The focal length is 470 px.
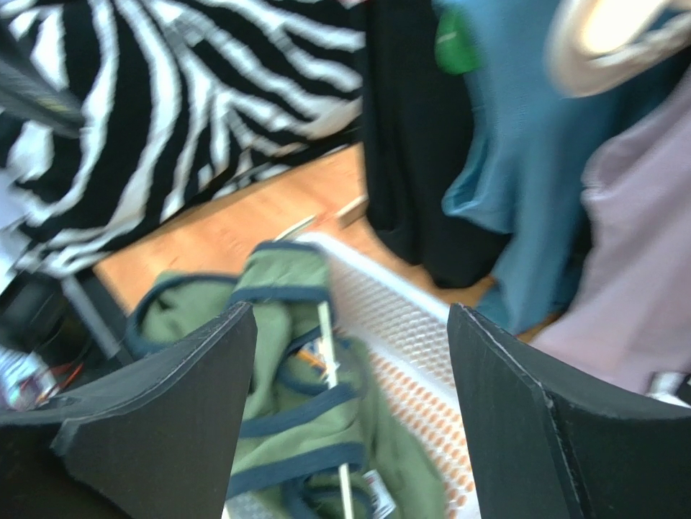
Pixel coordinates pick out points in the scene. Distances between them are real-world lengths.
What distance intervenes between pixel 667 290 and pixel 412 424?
0.898ft

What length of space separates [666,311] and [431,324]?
0.21 metres

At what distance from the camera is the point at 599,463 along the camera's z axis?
0.06 m

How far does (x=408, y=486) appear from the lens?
0.42 metres

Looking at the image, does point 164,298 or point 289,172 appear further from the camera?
point 289,172

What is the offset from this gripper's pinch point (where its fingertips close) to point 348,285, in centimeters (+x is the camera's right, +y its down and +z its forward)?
(0.1, 1.4, 40.4)

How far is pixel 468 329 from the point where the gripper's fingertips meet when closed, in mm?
41

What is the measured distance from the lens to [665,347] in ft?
1.45

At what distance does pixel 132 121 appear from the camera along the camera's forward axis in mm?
616

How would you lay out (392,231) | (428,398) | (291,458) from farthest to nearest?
(428,398) → (392,231) → (291,458)

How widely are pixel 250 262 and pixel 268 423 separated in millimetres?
179

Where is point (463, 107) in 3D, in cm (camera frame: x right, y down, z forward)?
(8.5, -10.9, 33.1)

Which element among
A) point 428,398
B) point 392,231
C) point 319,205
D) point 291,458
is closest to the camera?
point 291,458

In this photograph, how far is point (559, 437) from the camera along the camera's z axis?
0.07 metres

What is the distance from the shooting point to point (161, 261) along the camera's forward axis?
2.244ft

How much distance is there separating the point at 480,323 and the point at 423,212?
29.7cm

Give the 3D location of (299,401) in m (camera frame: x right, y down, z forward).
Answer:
(-0.043, 0.132, 0.434)

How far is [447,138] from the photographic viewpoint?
0.35 meters

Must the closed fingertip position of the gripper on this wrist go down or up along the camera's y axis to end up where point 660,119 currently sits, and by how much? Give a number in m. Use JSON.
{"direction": "up", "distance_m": 0.088}

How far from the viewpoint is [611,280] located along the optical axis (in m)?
0.33

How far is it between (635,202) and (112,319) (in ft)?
2.06

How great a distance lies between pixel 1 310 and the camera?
477mm

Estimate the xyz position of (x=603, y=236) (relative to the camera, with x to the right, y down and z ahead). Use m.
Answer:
(0.169, -0.015, 0.299)

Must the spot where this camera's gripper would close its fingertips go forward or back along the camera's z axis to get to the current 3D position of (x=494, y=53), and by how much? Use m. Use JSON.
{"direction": "forward", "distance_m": 0.069}

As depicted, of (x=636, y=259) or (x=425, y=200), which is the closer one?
(x=636, y=259)

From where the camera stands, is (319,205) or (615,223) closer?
(615,223)

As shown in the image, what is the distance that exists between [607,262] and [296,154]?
1.737 feet
